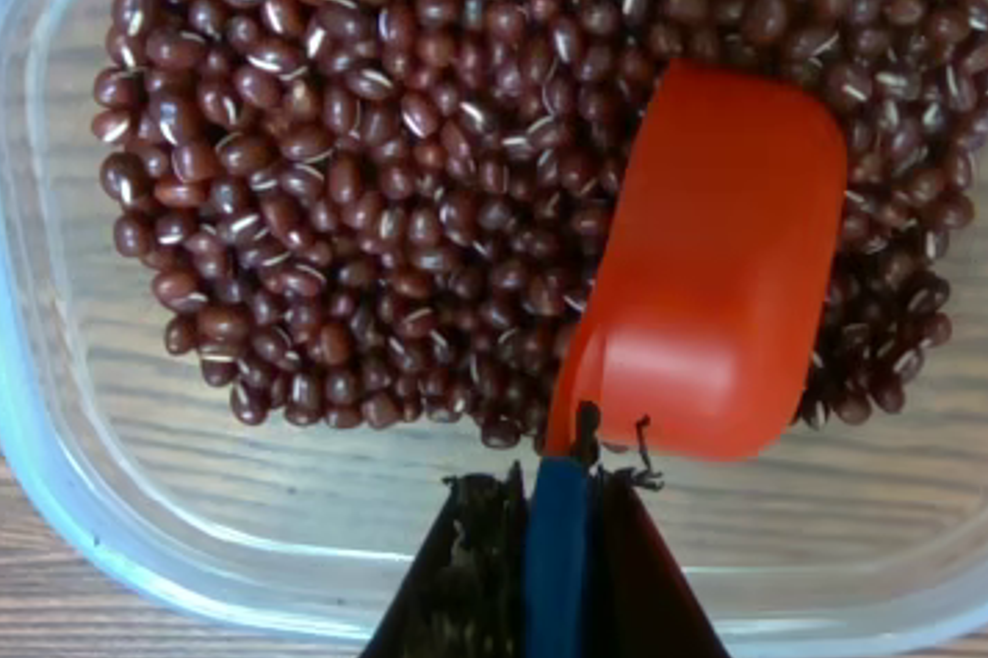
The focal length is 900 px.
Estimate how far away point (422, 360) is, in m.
0.15
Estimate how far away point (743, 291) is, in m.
0.12
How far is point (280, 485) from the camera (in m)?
0.21
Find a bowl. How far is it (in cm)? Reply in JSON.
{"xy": [867, 543], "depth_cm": 21.5}
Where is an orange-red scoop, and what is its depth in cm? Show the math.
Pixel: (696, 335)
Endpoints: (608, 250), (819, 306)
Size in the image = √((819 - 608)² + (306 - 250)²) = 218 px
True size ≈ 3.0 cm
Depth = focal length × true size / size in the image = 900 × 3.0 / 218 = 12.4 cm
